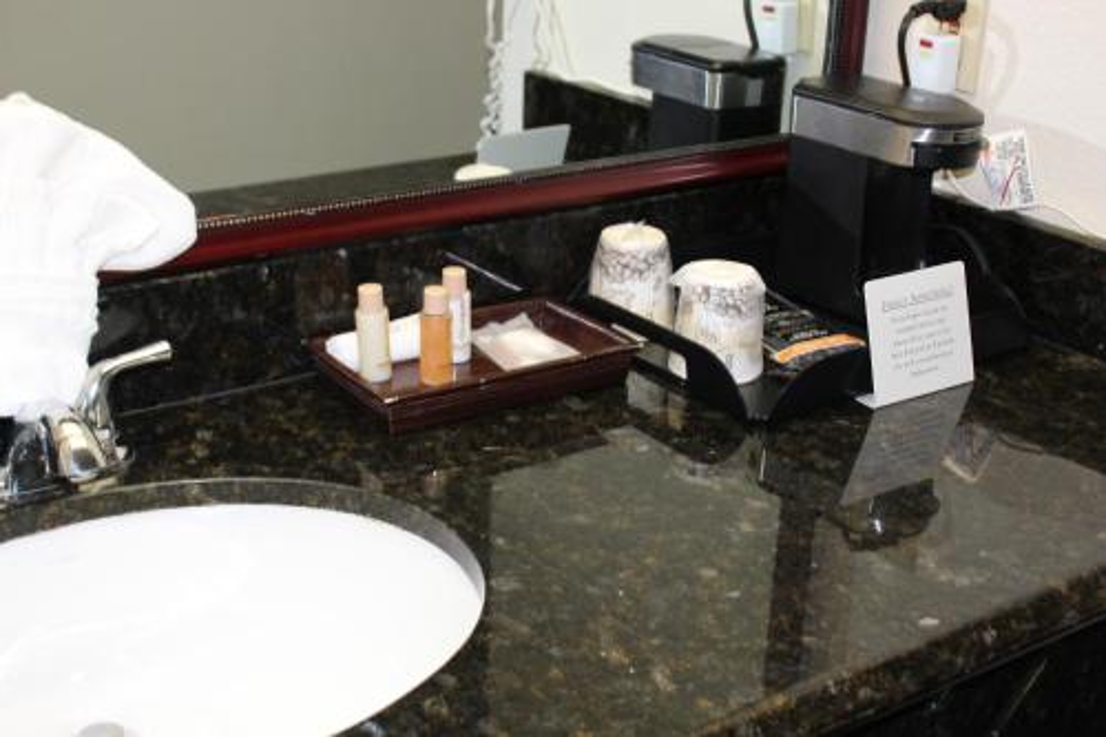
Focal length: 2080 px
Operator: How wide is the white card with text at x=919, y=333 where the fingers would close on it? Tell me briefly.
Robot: 0.08 m wide.
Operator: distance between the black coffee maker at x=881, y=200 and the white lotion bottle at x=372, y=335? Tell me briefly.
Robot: Approximately 0.46 m.
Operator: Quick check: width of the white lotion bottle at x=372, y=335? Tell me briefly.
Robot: About 0.02 m across.
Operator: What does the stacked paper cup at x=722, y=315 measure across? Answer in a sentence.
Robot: That'd be about 0.07 m.
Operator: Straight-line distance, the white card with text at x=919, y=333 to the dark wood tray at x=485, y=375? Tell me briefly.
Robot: About 0.34 m apart.
